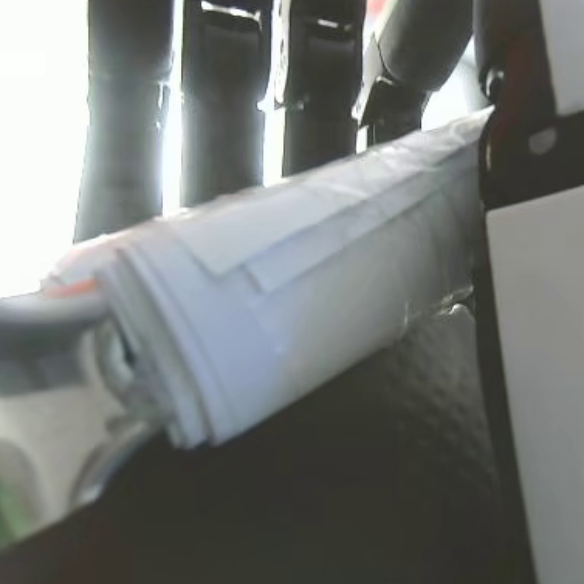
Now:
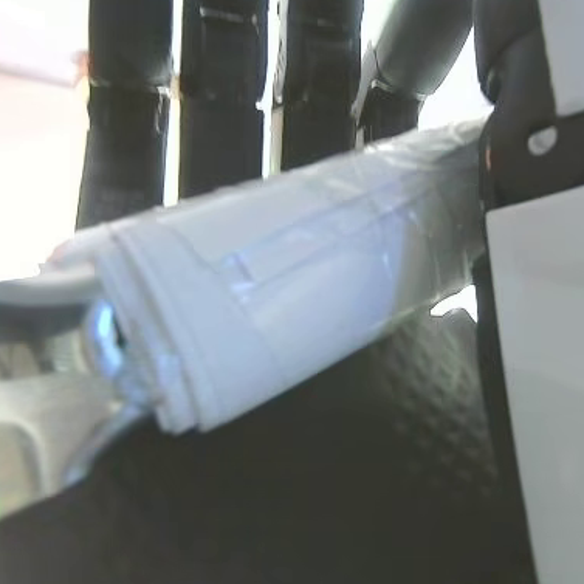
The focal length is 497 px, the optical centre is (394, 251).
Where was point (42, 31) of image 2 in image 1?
out of view
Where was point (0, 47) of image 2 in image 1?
out of view
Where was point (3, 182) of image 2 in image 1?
out of view
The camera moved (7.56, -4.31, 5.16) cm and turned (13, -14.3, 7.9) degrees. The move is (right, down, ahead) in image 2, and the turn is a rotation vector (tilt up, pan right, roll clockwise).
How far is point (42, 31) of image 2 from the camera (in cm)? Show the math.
In image 1: out of view, so can't triangulate
Depth by eye ≈ 22.2 cm
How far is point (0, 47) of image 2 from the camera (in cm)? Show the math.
In image 1: out of view, so can't triangulate
Depth by eye ≈ 24.0 cm
